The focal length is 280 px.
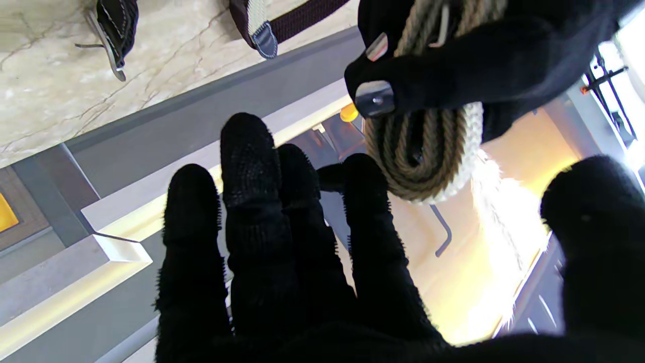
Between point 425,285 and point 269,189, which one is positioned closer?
point 269,189

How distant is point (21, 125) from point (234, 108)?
235mm

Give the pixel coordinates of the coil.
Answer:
[428, 150]

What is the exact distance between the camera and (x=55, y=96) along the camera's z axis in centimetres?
25.0

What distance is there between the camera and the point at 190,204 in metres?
0.091

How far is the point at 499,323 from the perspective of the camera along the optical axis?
20.50 inches

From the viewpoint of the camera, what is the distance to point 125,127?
1.199 feet

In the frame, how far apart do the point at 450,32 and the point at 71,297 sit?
1.400 ft

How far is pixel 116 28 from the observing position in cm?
18.0

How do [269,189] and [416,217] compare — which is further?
[416,217]

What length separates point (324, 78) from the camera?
50.9cm

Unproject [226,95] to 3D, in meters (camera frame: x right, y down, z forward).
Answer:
(-0.150, -0.134, 0.429)

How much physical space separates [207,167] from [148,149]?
0.255ft

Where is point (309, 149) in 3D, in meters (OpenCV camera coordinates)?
(-0.021, -0.052, 0.451)

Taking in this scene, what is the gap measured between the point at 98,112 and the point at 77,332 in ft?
0.810

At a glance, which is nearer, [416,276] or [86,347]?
[86,347]

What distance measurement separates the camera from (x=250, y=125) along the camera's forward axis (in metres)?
0.086

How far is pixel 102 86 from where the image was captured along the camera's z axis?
0.277 meters
